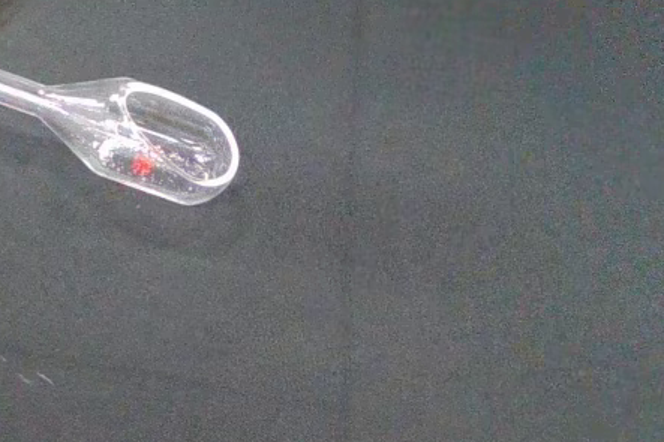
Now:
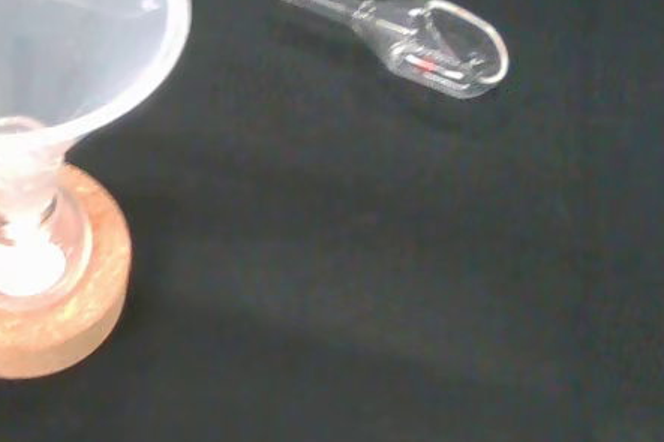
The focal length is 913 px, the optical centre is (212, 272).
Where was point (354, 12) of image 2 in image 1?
[38, 100]
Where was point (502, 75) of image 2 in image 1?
[234, 173]
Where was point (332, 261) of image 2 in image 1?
out of view
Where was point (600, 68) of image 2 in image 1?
[367, 156]
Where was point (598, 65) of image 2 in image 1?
[365, 152]
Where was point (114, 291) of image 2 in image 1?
out of view
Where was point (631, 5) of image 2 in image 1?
[408, 77]
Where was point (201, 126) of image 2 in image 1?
out of view
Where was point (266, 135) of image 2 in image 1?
out of view
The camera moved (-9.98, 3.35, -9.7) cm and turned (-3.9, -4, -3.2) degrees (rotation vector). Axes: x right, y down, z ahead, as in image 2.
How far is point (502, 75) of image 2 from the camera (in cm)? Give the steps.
Match in image 1: (234, 173)
Lens distortion: small
Without the rotation = (234, 173) rotated by (3.9, 4, 3.2) degrees = (306, 112)
Disparity in x = 306 − 502 = -196 px
Pixels from centre = 306 − 212 = 94 px
Depth = (focal length × move right − pixels from centre × move ahead) / disparity = (913 × (-9.98) − 94 × (-9.7)) / (-196) = (-9111.74 − (-911.8)) / (-196) = -8199.94 / (-196) = 41.8 cm
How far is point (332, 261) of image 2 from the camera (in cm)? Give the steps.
Match in image 1: out of view, so can't triangulate
Depth by eye ≈ 37.8 cm
